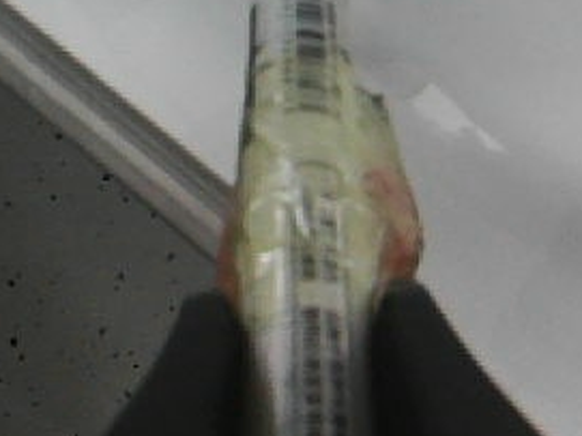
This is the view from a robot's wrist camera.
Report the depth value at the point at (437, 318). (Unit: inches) About 4.2 in from the camera.
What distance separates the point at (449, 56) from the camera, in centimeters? The depth is 16.3 cm.
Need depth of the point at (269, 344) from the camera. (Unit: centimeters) 10.7 cm from the camera.
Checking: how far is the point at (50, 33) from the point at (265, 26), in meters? Best guess: 0.086 m.
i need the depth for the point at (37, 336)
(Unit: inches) 40.7 in.
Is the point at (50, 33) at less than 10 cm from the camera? nope
